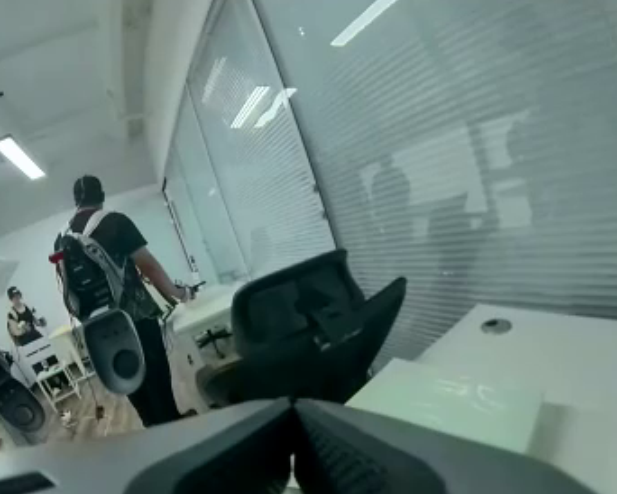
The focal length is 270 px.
Along the camera's viewing axis, point x=195, y=53 is 1.48 meters out.
Along the camera's viewing axis, the folder at pixel x=466, y=399 is 0.29 meters out.
Along the camera's viewing axis, point x=101, y=368 is 1.12 meters out.
Along the camera's viewing axis, point x=193, y=80 is 1.69 meters out.
Along the camera's viewing axis, point x=130, y=109 is 3.26 meters out.
Along the camera's viewing axis, point x=488, y=58 is 0.44 meters out.
Between point x=300, y=332 and point x=49, y=285, the lens is nearest to point x=300, y=332.
Between point x=49, y=285 and the folder at pixel x=466, y=399, the distance is 5.15 meters.
